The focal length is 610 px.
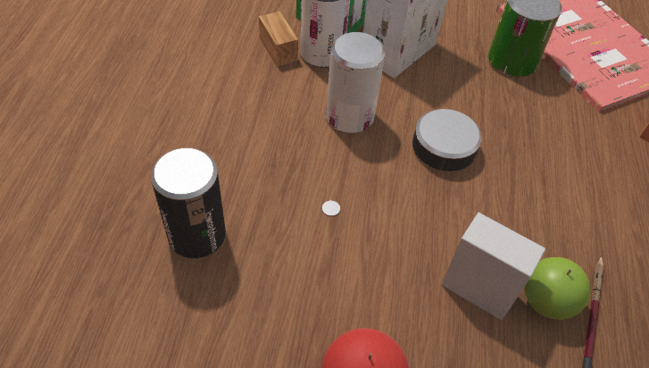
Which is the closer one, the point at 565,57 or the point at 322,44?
the point at 322,44

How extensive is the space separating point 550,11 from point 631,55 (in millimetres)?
197

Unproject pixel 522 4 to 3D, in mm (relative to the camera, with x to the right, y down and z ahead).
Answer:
(269, -244, 832)

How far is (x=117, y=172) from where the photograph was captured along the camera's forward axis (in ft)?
2.490

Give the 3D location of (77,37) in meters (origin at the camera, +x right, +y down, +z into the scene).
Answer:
(-0.367, -0.218, 0.907)

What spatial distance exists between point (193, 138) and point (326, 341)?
32.5 cm

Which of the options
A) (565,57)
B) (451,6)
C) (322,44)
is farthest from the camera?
(451,6)

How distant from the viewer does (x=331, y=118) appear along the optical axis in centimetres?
81.0

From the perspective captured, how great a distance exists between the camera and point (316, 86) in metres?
0.871

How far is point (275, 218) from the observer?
0.731 m

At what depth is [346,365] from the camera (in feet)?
1.806

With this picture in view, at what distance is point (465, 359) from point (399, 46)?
42.7 centimetres

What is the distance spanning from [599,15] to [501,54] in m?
0.230

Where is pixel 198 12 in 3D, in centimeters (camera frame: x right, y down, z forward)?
(-19.7, -26.7, 95.6)

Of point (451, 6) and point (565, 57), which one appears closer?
point (565, 57)

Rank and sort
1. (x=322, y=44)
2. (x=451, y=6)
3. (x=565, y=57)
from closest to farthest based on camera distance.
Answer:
(x=322, y=44), (x=565, y=57), (x=451, y=6)

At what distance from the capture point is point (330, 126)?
826mm

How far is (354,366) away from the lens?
0.548 meters

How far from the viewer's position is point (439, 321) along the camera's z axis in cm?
66.2

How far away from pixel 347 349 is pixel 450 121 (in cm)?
35.9

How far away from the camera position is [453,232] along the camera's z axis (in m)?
0.732

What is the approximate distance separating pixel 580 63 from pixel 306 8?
42.0 cm
